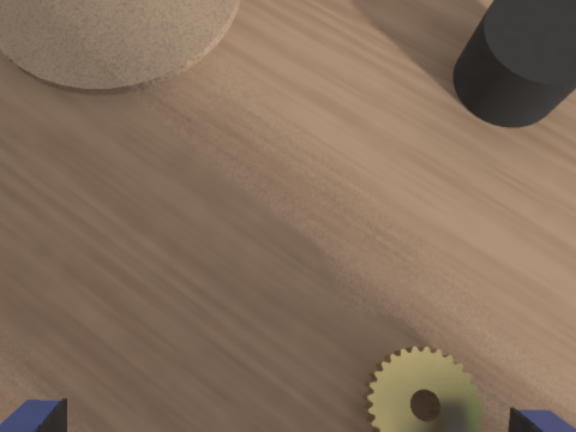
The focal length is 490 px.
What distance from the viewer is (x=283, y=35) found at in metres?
0.173

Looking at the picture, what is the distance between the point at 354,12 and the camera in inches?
6.95

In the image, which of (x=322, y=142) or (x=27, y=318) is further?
(x=322, y=142)

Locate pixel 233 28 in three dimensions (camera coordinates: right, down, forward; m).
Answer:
(-0.019, -0.067, 0.173)

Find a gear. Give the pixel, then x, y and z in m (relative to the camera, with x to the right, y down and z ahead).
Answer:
(429, 377), at (0.037, 0.043, 0.132)

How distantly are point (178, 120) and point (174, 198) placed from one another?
2.8 centimetres

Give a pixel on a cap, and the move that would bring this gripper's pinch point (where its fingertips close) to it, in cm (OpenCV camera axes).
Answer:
(528, 59), offset (6.7, -8.8, 3.7)

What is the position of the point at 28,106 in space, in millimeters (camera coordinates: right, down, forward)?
(-88, -37, 161)

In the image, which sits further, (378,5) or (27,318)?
(378,5)

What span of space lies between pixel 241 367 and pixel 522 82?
0.369 feet

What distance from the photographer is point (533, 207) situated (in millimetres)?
156

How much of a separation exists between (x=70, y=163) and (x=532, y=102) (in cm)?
14.3

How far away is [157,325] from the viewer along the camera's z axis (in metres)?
0.141

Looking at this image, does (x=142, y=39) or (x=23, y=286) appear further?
(x=142, y=39)

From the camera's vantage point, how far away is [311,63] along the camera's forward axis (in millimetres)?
170

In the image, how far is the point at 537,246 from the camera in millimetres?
152

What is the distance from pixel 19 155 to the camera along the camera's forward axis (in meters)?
0.156

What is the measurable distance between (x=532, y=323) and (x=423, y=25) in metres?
0.105

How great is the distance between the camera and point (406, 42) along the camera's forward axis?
6.82 inches
